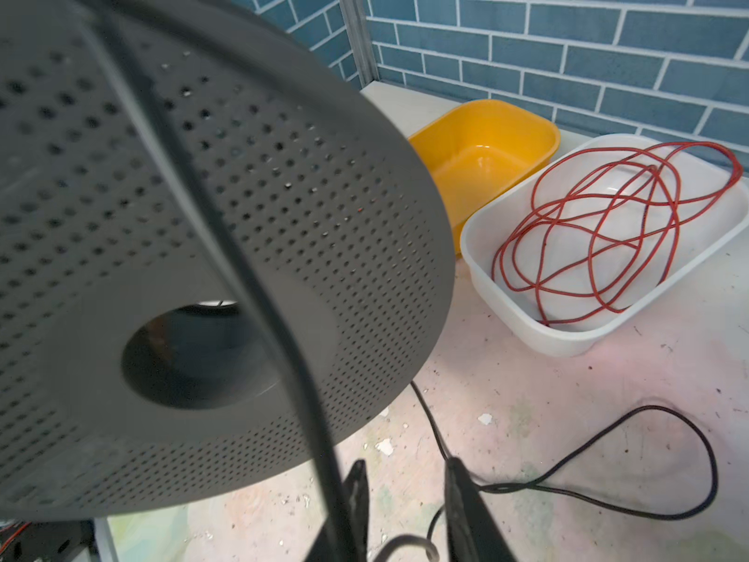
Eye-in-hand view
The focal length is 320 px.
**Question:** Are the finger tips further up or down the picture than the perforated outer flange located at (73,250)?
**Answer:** The finger tips are further down in the picture.

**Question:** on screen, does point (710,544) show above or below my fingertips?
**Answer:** Point (710,544) appears below the fingertips in the picture.

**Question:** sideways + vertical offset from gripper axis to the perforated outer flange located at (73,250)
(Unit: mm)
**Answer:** You point straight at the perforated outer flange located at (73,250) after moving 79 millimetres left and 62 millimetres up.

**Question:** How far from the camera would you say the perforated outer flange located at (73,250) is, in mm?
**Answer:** The depth at the perforated outer flange located at (73,250) is 76 millimetres.

